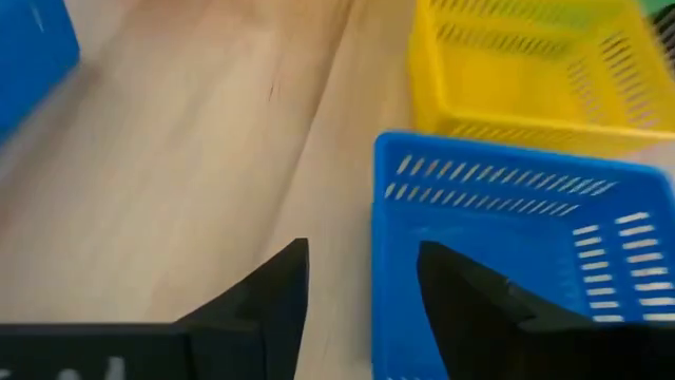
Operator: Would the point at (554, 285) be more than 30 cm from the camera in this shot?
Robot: No
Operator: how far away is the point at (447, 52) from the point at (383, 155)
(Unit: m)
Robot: My estimate is 0.147 m.
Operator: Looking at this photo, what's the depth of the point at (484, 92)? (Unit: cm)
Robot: 24.8 cm.
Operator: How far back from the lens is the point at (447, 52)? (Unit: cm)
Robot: I'd say 25.7 cm.
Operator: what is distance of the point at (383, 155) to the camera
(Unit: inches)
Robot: About 6.2 in from the camera.
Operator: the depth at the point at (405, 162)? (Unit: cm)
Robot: 17.0 cm from the camera.
